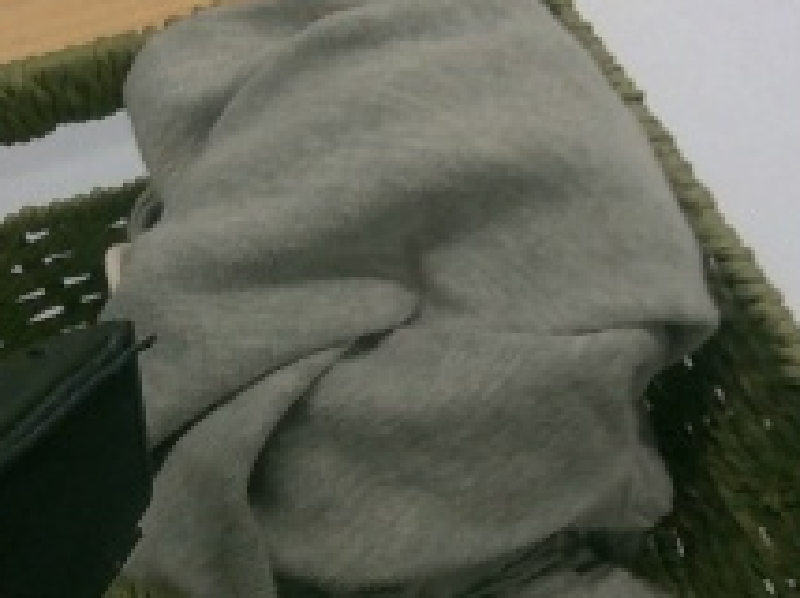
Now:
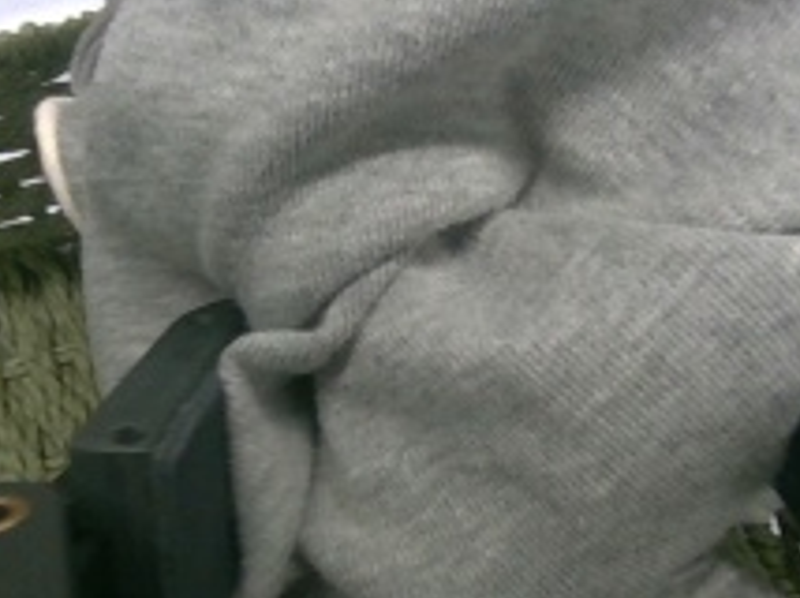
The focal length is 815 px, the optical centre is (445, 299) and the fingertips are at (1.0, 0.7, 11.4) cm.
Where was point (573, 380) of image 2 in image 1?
[450, 424]
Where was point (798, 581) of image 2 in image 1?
[698, 589]
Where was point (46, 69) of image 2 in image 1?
[108, 218]
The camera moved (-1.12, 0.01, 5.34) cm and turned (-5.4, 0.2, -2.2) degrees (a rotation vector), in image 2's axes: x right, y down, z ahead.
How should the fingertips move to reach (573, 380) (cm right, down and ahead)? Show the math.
Match in image 1: (450, 424)
Lens distortion: small
Corrected for the turn = (450, 424) rotated by (5.4, -0.2, 2.2) degrees = (444, 346)
Parallax in x = 444 - 573 = -129 px
Pixels from centre = 444 - 445 = -1 px
Depth = (focal length × move right - pixels from centre × move ahead) / parallax = (815 × (-1.12) - (-1) × 5.34) / (-129) = (-912.8 - (-5.34)) / (-129) = -907.46 / (-129) = 7.0 cm
Right of the camera = (x - centre x) × depth / focal length = (573 - 445) × 7.0 / 815 = 1.1 cm
Down from the camera = (y - centre y) × depth / focal length = (380 - 299) × 7.0 / 815 = 0.7 cm
Offset = (right, down, depth) - fingertips = (1.1, 0.7, 7.0) - (1.0, 0.7, 11.4) = (0.1, 0.0, -4.4) cm
Between the fingers? maybe
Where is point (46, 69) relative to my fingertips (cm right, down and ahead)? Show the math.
Match in image 1: (108, 218)
Lens distortion: small
Corrected for the turn = (108, 218) rotated by (5.4, -0.2, 2.2) degrees = (105, 126)
Parallax in x = 105 - 46 = 59 px
Pixels from centre = 105 - 445 = -340 px
Depth = (focal length × move right - pixels from centre × move ahead) / parallax = (815 × (-1.12) - (-340) × 5.34) / 59 = (-912.8 - (-1815.6)) / 59 = 902.8 / 59 = 15.3 cm
Right of the camera = (x - centre x) × depth / focal length = (46 - 445) × 15.3 / 815 = -7.5 cm
Down from the camera = (y - centre y) × depth / focal length = (69 - 299) × 15.3 / 815 = -4.3 cm
Offset = (right, down, depth) - fingertips = (-7.5, -4.3, 15.3) - (1.0, 0.7, 11.4) = (-8.5, -5.0, 3.9) cm
Between the fingers? no
